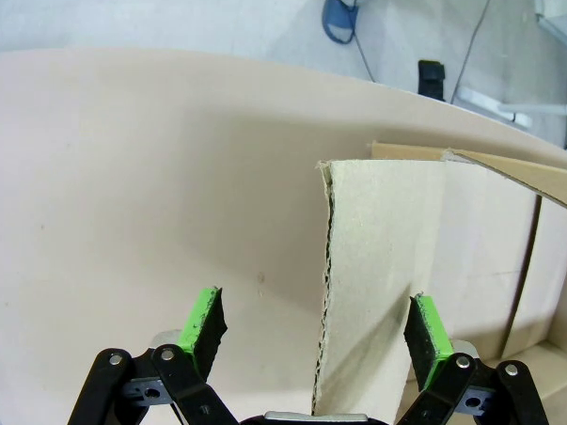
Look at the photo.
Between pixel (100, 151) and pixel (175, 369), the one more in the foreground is pixel (175, 369).
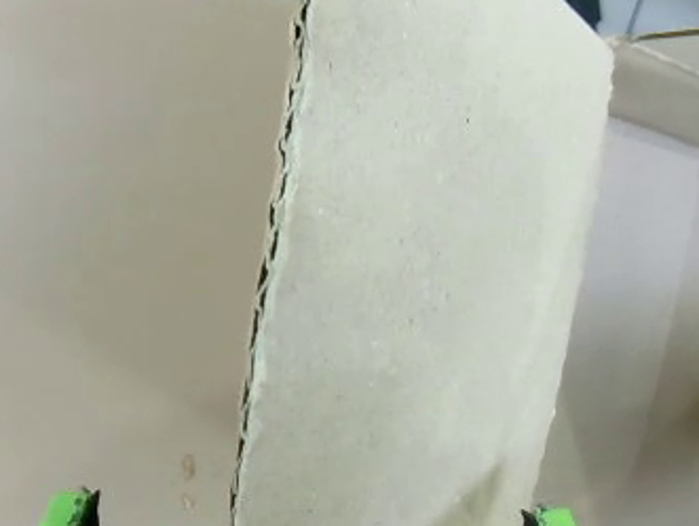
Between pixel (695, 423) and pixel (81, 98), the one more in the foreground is pixel (81, 98).
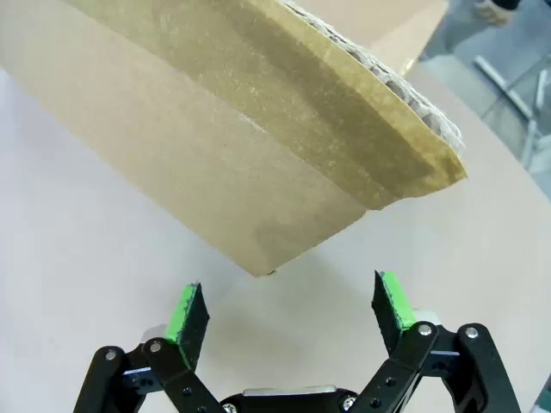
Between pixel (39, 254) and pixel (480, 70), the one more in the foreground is pixel (39, 254).
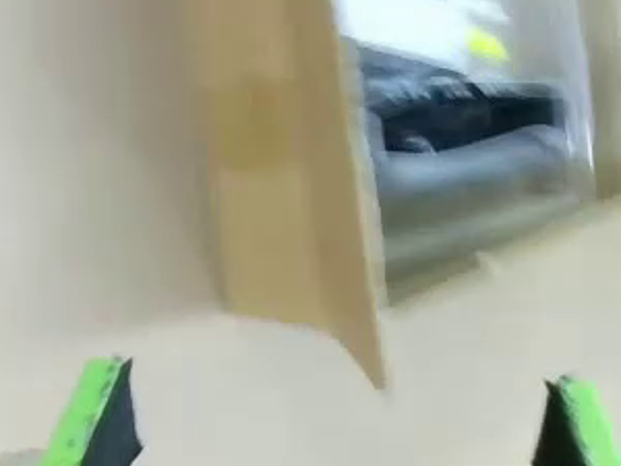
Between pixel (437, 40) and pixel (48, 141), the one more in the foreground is pixel (48, 141).
